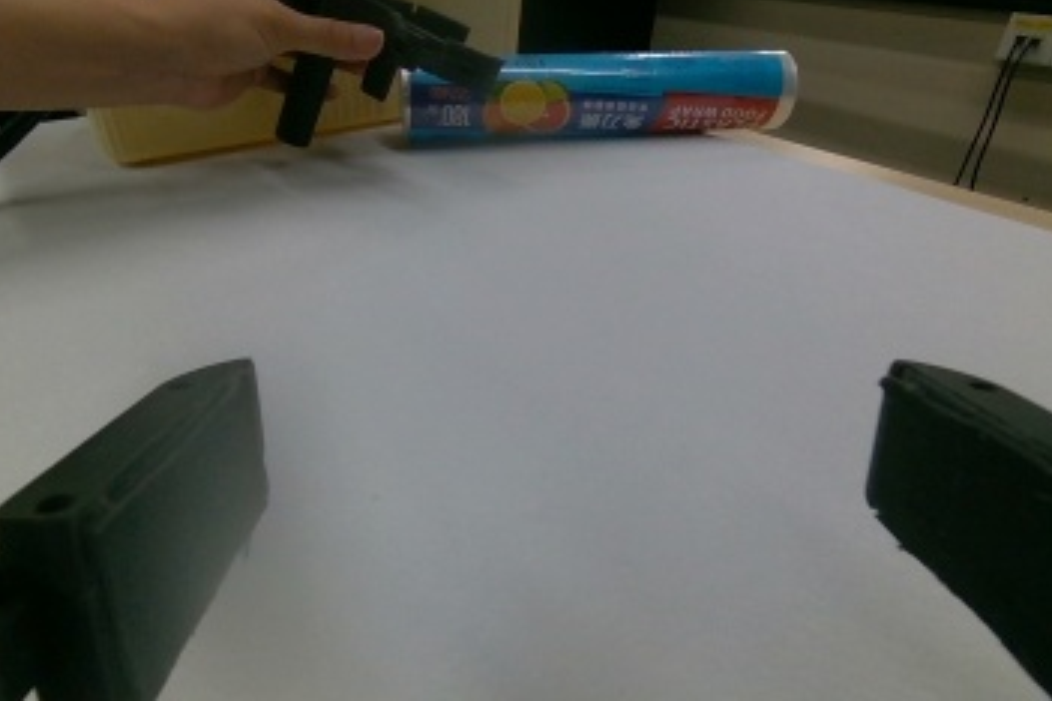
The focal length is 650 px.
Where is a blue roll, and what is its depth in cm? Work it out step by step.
Pixel: (600, 97)
Edge pixels: (405, 103), (794, 86)
Apparent span = √((794 - 405)² + (103 - 86)²) = 389 px
Actual span ≈ 29.8 cm
Depth = focal length × actual span / apparent span = 650 × 29.8 / 389 = 49.8 cm
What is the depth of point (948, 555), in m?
0.085
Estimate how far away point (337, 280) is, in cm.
30.9
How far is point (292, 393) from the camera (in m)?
0.239
